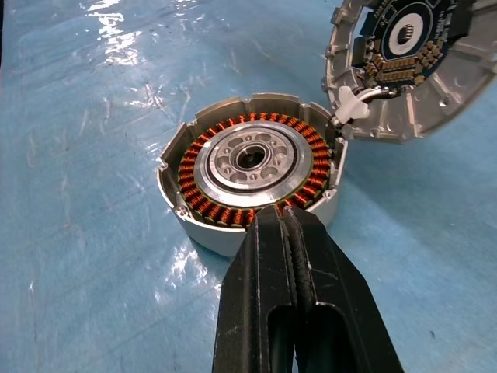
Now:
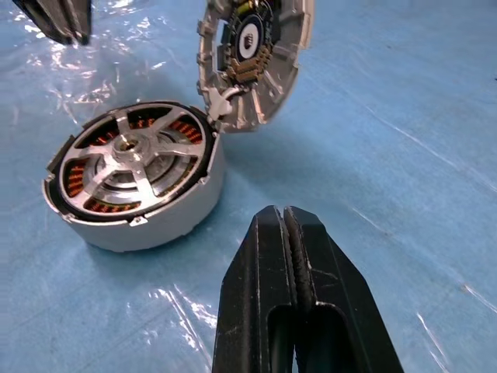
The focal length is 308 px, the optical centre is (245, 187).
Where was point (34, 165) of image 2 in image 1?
[129, 162]
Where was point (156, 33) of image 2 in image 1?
[238, 23]
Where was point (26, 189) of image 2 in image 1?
[125, 185]
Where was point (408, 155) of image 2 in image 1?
out of view
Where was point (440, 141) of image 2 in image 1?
out of view
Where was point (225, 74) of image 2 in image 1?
[363, 71]
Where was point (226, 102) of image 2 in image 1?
[363, 104]
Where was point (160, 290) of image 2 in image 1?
hidden
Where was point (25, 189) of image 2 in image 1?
[125, 186]
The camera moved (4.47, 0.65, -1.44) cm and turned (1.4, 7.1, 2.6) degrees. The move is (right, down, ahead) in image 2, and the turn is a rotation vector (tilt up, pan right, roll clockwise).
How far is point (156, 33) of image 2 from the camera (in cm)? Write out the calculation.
Same point in image 1: (238, 23)
Lens distortion: small
Corrected for the turn = (238, 23) rotated by (-1.4, -7.1, -2.6) degrees = (193, 32)
Parallax in x = 193 - 156 = 37 px
Pixels from centre = 193 - 245 = -52 px
Depth = (focal length * move right - pixels from centre * move ahead) / parallax = (308 * 4.47 - (-52) * (-1.44)) / 37 = (1376.76 - 74.88) / 37 = 1301.88 / 37 = 35.2 cm
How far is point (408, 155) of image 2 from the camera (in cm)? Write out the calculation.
Same point in image 1: out of view, so can't triangulate
Estimated depth ≈ 19.5 cm
